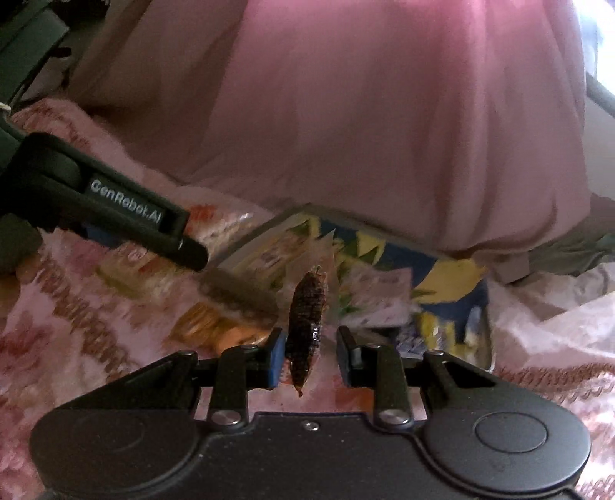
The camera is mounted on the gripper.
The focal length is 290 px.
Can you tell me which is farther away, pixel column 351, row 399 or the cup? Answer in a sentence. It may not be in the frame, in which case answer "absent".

absent

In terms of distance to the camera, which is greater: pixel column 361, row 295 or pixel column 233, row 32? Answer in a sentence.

That's pixel column 233, row 32.

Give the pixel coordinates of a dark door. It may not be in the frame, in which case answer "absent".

absent

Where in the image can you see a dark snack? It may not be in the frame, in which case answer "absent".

column 307, row 326

